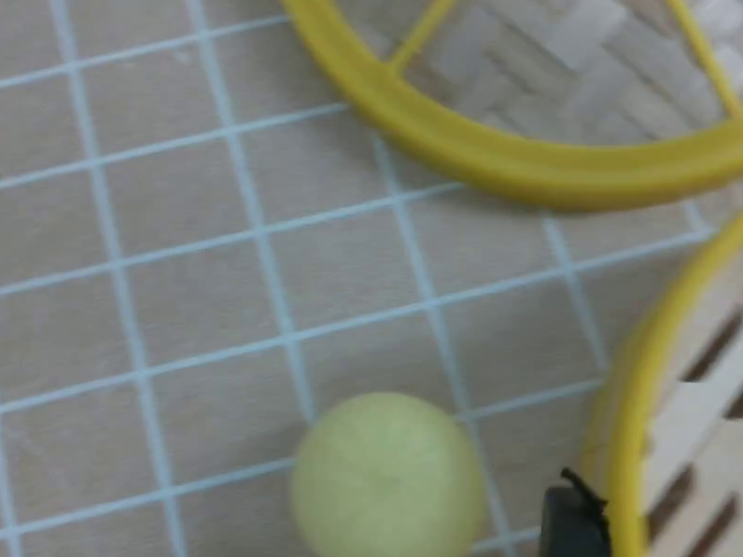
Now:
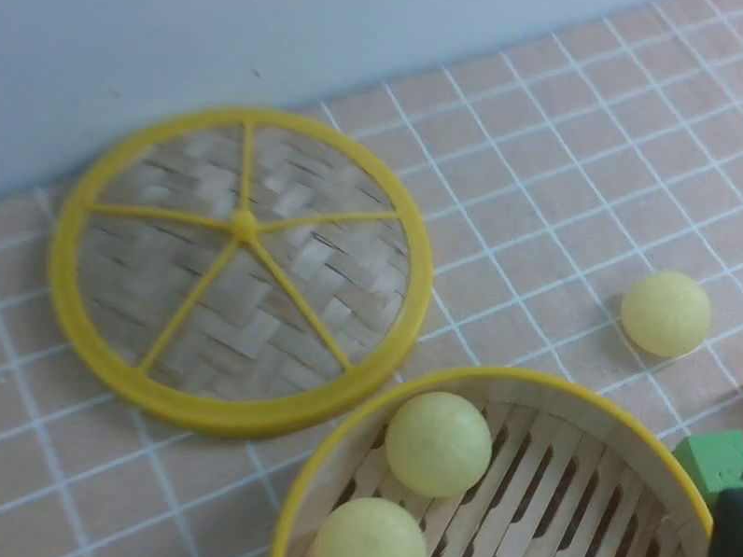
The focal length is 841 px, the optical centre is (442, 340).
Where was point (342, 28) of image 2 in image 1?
out of view
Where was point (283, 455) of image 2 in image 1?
[603, 246]
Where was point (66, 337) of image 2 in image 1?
[285, 4]
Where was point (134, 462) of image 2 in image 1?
[372, 216]
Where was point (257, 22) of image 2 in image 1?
out of view
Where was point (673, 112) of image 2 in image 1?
out of view
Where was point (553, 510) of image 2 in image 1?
out of view
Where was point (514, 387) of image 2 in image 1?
out of view
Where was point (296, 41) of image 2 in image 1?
out of view
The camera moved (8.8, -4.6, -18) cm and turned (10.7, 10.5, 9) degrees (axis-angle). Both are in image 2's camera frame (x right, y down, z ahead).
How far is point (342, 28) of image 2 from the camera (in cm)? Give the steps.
Match in image 1: out of view, so can't triangulate
Depth by eye ≈ 55.0 cm
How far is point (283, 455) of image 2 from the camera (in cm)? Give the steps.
Match in image 1: (603, 246)
Lens distortion: small
Without the rotation = (603, 246) rotated by (-10.7, -10.5, -9) degrees = (443, 392)
Disparity in x = 443 - 283 = 160 px
Pixels from centre = 443 - 442 = 1 px
Depth = (focal length · move right - pixels from centre · move ahead) / disparity = (841 · 8.8 - 1 · (-18)) / 160 = (7400.8 - (-18)) / 160 = 7418.8 / 160 = 46.4 cm
